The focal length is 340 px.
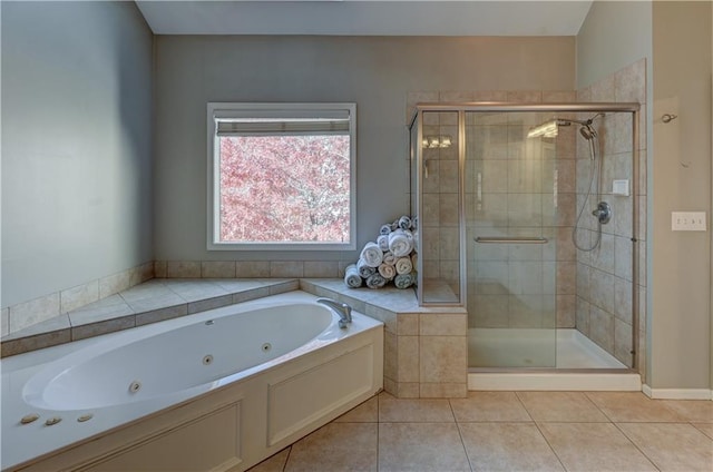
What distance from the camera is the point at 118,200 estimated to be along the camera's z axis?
2520 millimetres

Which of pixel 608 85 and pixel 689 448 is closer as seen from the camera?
pixel 689 448

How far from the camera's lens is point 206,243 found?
9.80 feet

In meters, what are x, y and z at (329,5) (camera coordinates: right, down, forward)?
(-0.22, -1.86, 2.70)

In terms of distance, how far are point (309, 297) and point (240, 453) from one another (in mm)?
1286

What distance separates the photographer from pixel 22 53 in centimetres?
174

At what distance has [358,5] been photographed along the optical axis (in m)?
2.71

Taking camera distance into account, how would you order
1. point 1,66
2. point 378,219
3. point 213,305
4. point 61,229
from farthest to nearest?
point 378,219 > point 213,305 > point 61,229 > point 1,66

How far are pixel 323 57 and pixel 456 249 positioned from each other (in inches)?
79.4

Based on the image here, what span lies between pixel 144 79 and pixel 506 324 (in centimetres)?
359

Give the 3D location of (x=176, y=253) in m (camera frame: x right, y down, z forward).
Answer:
(-1.60, 0.15, 2.99)

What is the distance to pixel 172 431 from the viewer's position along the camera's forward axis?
1285mm

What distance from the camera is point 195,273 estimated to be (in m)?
2.99

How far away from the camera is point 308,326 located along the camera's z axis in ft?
8.13

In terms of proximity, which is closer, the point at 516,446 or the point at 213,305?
the point at 516,446

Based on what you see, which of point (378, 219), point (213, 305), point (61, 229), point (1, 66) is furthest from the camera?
point (378, 219)

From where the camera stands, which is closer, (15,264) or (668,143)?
(15,264)

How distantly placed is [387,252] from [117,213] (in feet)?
6.72

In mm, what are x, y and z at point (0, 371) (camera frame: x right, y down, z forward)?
(-1558, 592, 1473)

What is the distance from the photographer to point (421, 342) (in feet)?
6.86

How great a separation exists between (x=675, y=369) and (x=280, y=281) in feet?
9.12

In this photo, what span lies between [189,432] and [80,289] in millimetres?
1438

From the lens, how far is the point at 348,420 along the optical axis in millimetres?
1886
